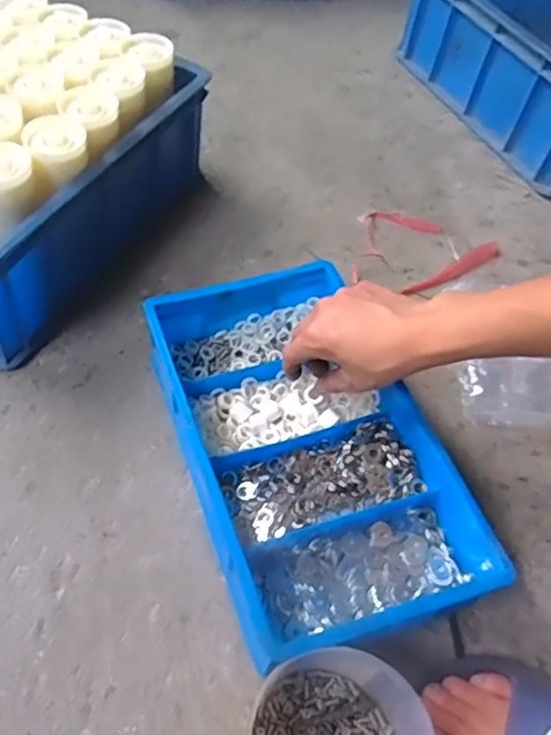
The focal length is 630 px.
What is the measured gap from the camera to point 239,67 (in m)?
1.037

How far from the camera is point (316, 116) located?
97.3cm

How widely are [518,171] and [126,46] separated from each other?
55.0 cm

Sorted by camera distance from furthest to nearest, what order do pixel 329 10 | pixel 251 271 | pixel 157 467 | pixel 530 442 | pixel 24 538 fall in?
pixel 329 10 → pixel 251 271 → pixel 530 442 → pixel 157 467 → pixel 24 538

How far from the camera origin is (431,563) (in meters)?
0.537

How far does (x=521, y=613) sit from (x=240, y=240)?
510 millimetres

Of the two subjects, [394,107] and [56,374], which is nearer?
[56,374]

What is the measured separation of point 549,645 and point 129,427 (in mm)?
415

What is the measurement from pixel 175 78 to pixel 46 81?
0.152 meters

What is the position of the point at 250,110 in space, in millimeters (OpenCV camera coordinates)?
(-45, -373, 958)

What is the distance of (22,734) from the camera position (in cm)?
44.3

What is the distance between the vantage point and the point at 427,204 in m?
0.883

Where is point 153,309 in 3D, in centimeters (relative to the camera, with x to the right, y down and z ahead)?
(-12.1, -5.4, 60.0)

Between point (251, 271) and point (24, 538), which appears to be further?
point (251, 271)

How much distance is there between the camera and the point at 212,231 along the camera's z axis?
806mm

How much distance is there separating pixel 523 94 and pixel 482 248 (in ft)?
0.763

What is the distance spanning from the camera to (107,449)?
23.53 inches

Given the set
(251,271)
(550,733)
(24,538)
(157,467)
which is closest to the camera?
(550,733)

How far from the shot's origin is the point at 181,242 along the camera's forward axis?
0.779 metres

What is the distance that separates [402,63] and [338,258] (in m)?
0.482

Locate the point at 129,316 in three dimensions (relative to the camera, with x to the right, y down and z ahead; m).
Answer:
(-0.169, -0.055, 0.699)

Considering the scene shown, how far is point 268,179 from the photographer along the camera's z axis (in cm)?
88.5

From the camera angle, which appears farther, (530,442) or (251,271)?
(251,271)
